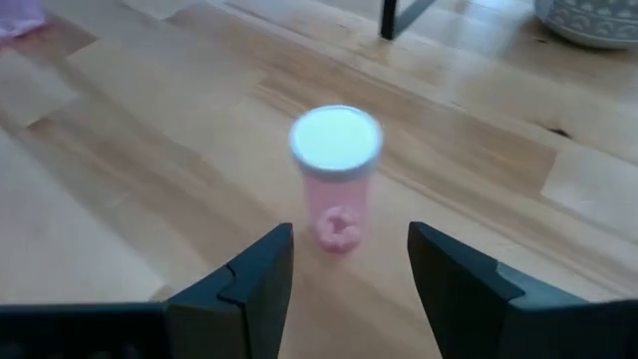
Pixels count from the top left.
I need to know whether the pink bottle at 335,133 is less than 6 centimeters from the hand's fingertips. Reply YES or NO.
YES.
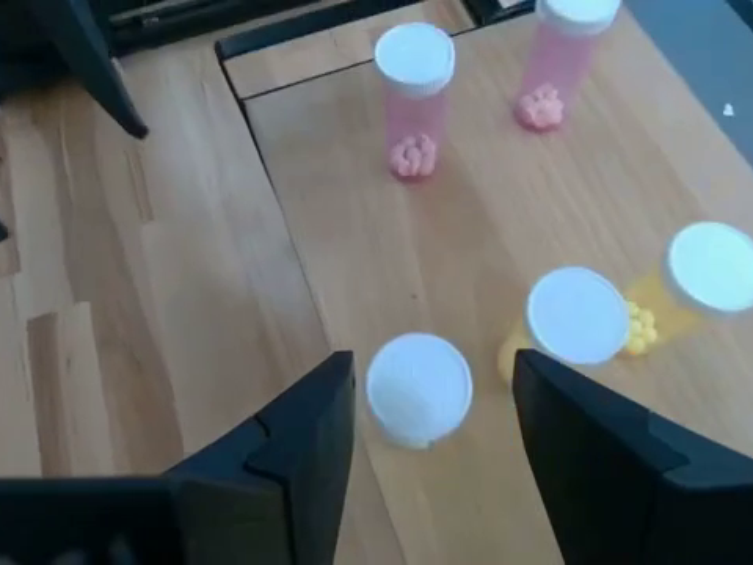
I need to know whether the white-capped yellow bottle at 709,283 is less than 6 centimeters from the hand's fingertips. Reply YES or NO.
NO.
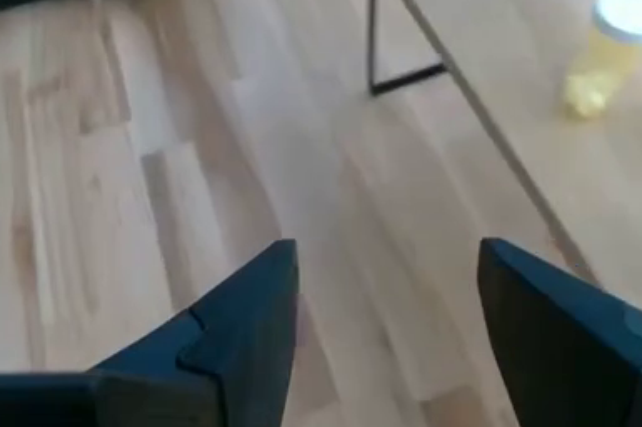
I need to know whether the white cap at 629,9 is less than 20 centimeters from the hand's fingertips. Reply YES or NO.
YES.
